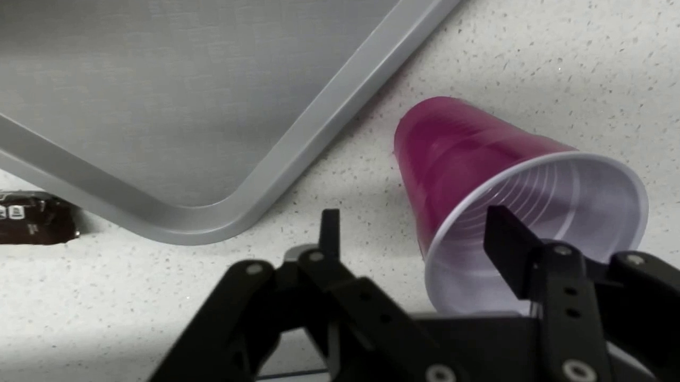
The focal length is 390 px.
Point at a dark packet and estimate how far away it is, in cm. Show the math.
Pixel: (36, 214)
Edge pixels: (39, 244), (40, 191)
Apparent size = sqrt((40 - 39)**2 + (244 - 191)**2) = 53 px
Real size ~ 3.2 cm
Distance from the camera = focal length * real size / apparent size = 390 * 3.2 / 53 = 23.5 cm
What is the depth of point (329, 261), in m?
0.114
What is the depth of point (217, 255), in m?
0.284
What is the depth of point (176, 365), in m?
0.079
